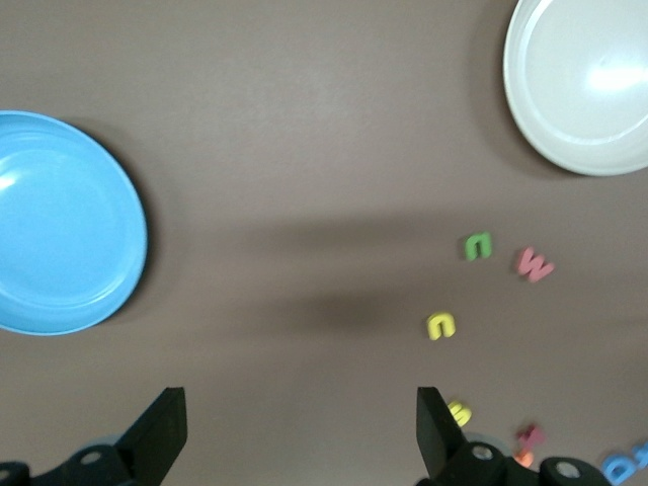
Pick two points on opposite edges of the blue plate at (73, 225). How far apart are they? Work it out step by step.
Actual size ≈ 18.4 cm
Edges: (73, 128), (73, 331)
Size in pixels = 331 − 128 = 203 px
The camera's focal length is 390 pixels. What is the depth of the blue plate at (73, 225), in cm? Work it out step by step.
Distance from the camera = focal length × actual size ÷ size in pixels = 390 × 18.4 ÷ 203 = 35.3 cm
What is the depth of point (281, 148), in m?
0.36
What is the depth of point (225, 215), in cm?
36.6
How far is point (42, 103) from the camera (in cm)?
34.0
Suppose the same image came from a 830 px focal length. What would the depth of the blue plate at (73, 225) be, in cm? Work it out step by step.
Distance from the camera = focal length × actual size ÷ size in pixels = 830 × 18.4 ÷ 203 = 75.2 cm
